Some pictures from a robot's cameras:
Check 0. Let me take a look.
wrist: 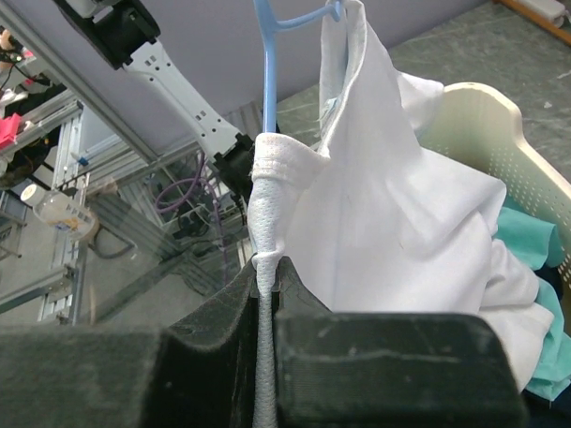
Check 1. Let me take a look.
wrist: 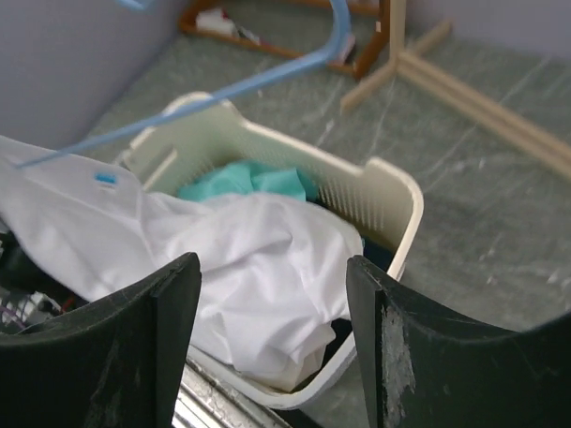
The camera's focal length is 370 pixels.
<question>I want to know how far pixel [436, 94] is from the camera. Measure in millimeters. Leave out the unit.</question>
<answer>645</answer>
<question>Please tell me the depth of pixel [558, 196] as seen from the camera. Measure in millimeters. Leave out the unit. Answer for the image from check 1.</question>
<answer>521</answer>
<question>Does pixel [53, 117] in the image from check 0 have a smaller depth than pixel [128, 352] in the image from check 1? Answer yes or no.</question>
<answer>no</answer>
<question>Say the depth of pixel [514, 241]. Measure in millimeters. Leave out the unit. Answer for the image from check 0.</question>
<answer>391</answer>
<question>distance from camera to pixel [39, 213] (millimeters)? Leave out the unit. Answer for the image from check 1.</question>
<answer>346</answer>
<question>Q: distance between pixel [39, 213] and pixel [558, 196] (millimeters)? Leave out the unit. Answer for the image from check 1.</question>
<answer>649</answer>
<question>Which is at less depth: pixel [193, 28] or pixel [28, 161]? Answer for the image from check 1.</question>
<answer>pixel [28, 161]</answer>
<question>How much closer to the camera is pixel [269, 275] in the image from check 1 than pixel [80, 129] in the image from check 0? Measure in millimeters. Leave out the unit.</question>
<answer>778</answer>
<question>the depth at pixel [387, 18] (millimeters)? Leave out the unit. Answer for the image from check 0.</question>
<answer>793</answer>
